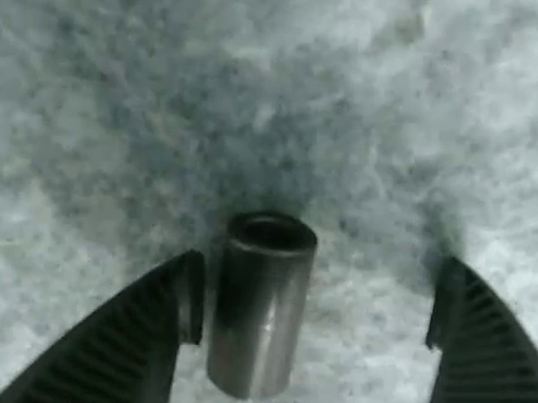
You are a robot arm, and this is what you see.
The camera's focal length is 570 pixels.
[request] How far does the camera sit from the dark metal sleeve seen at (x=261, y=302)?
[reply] Looking through the camera, the dark metal sleeve seen at (x=261, y=302) is about 113 millimeters away.
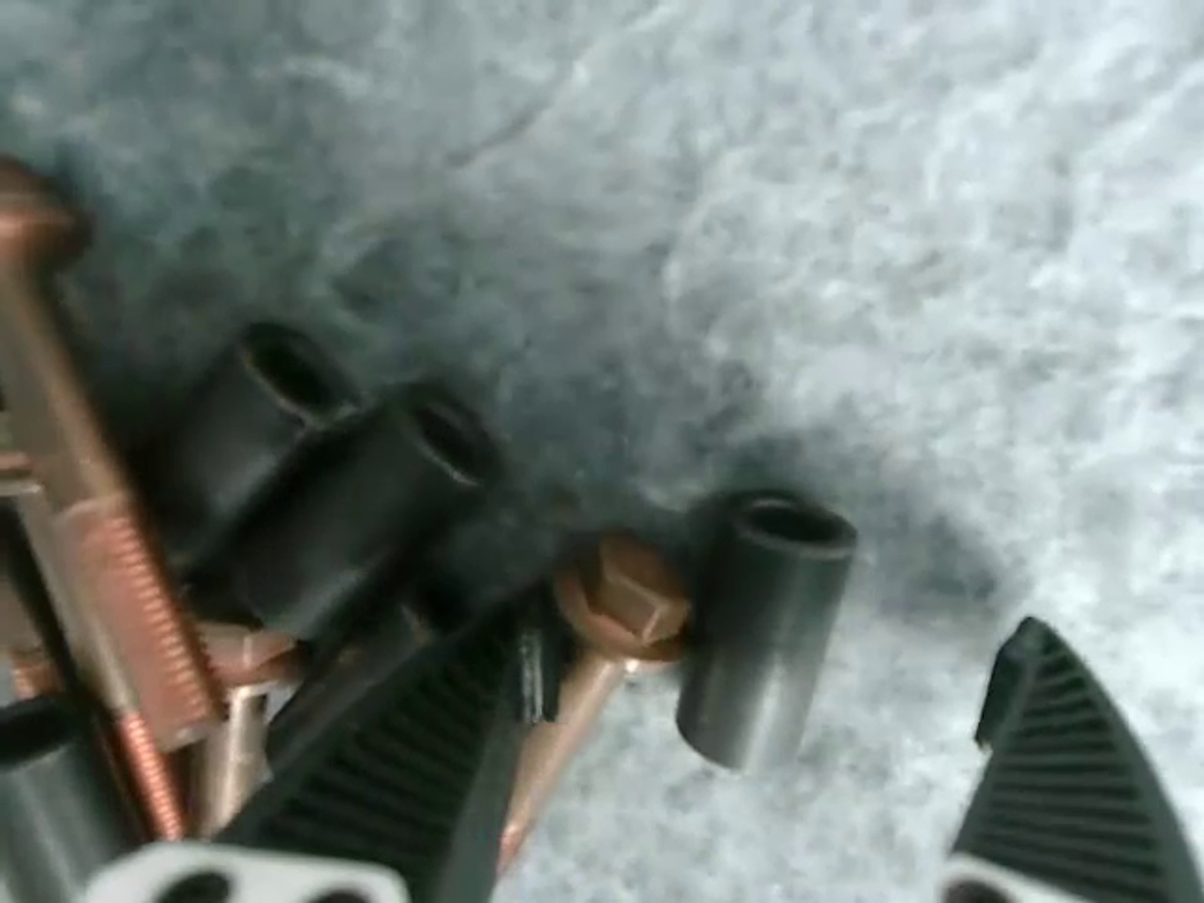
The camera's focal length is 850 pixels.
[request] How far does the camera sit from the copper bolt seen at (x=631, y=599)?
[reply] Looking through the camera, the copper bolt seen at (x=631, y=599) is about 108 millimeters away.
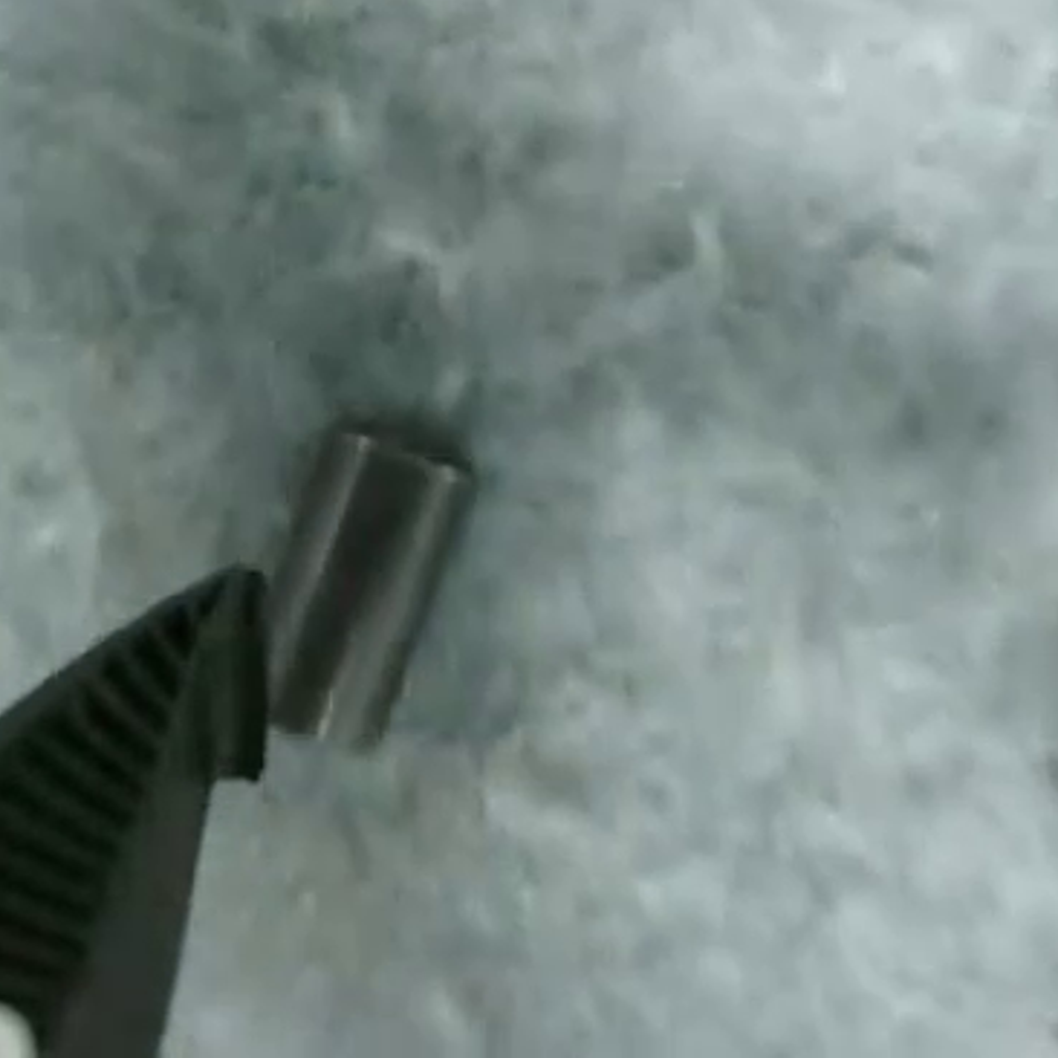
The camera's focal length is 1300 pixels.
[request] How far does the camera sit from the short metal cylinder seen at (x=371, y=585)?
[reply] Looking through the camera, the short metal cylinder seen at (x=371, y=585) is about 142 millimeters away.
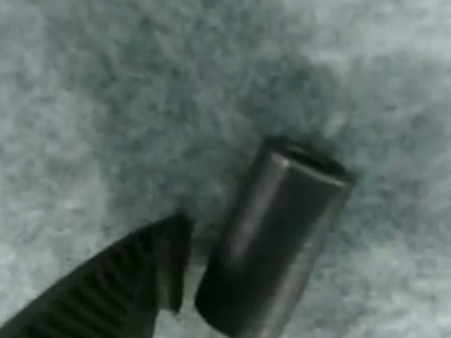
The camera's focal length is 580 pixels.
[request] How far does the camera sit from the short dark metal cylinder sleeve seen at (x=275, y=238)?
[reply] Looking through the camera, the short dark metal cylinder sleeve seen at (x=275, y=238) is about 103 millimeters away.
